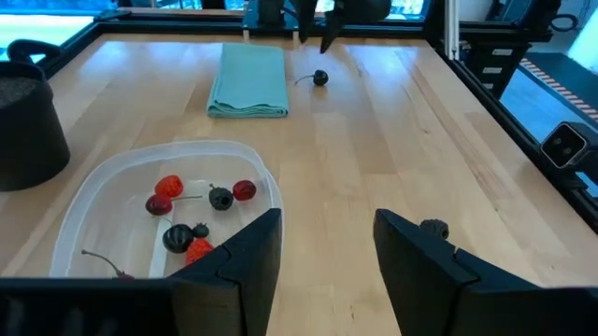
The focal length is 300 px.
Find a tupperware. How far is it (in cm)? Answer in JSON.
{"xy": [108, 228], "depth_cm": 28.5}
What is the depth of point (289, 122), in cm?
43.1
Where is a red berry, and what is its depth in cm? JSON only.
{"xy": [244, 189], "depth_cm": 31.0}
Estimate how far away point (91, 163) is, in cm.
34.9
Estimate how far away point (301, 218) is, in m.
0.306
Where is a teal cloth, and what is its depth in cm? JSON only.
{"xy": [248, 94], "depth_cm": 44.5}
